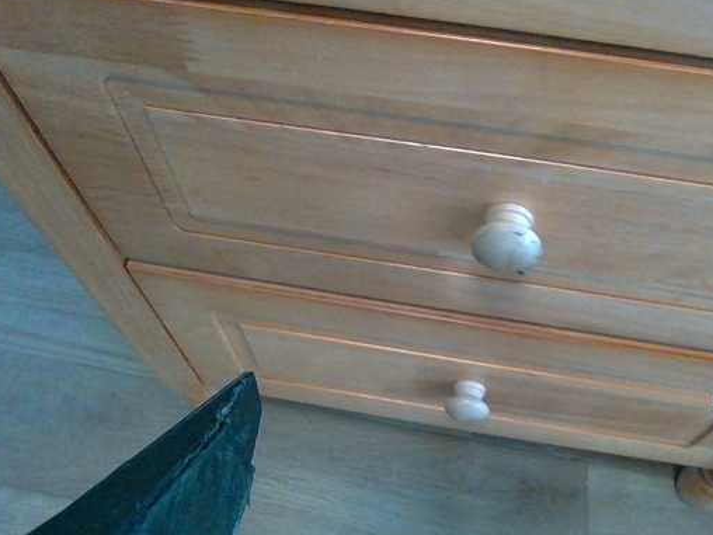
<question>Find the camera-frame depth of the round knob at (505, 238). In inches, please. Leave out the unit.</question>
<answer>7.7</answer>
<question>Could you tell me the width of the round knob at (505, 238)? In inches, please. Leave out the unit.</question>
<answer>0.9</answer>
